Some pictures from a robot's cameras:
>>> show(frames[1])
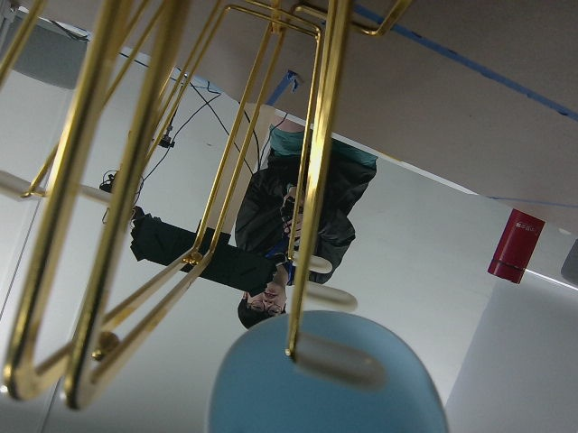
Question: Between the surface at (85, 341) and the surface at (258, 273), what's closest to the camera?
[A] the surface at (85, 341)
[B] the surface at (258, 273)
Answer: A

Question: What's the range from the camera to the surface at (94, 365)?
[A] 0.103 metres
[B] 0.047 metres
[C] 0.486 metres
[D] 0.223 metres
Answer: A

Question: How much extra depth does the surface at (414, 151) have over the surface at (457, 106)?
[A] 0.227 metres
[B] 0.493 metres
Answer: A

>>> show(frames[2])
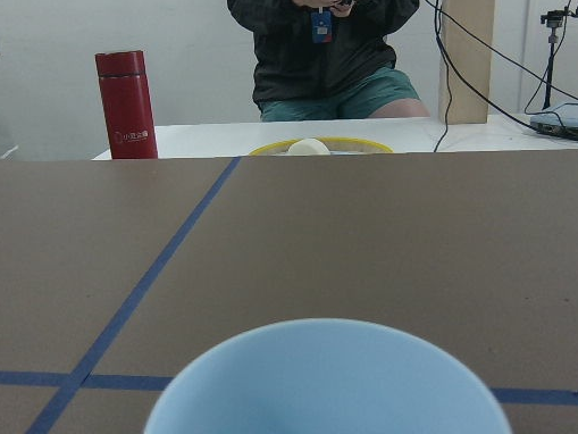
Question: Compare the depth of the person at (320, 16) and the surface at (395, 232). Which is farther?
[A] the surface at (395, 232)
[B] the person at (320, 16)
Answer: B

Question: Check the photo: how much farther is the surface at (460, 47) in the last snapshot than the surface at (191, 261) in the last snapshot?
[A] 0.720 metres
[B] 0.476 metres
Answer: A

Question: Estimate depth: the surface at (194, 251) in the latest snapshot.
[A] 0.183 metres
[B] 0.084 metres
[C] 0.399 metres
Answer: C

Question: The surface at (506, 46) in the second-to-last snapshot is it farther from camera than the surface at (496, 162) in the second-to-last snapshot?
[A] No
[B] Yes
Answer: A

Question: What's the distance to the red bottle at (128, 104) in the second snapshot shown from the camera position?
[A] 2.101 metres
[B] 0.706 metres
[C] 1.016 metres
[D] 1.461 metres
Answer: B

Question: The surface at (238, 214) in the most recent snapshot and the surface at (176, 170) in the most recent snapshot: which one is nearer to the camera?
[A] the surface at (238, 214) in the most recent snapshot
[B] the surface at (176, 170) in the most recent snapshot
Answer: A

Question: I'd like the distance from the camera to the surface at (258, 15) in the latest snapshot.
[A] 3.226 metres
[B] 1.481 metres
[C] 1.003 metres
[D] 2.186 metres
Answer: B

